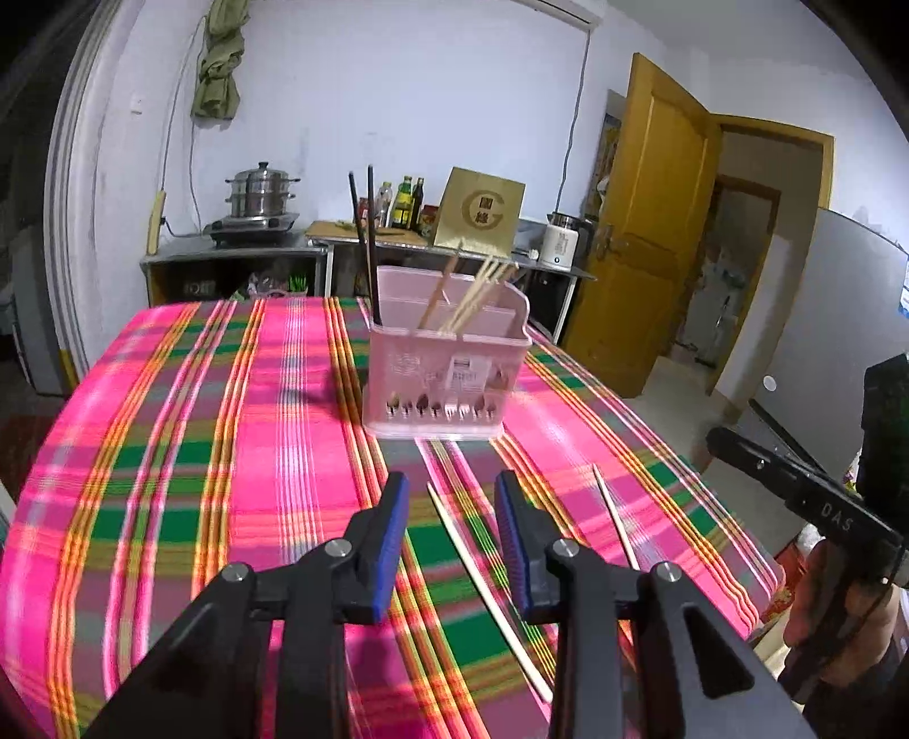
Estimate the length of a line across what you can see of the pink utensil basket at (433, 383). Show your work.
Real span ≈ 17.1 cm
Edge pixels: (440, 438), (456, 273)
Apparent span = √((456 - 440)² + (438 - 273)²) = 166 px
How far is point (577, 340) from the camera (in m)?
1.643
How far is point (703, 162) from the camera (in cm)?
124.0
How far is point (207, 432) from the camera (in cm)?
27.5
